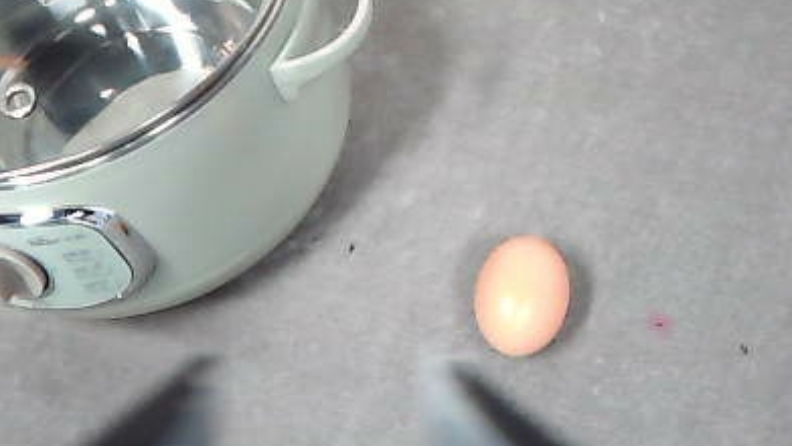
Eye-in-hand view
Is the gripper more to the left than the egg is?

Yes

Is the gap between the fingertips and the pot handle located at 292,73 smaller than 0.2 metres?

No

What's the distance from my viewpoint to the egg (metres)? Digits only.

0.413

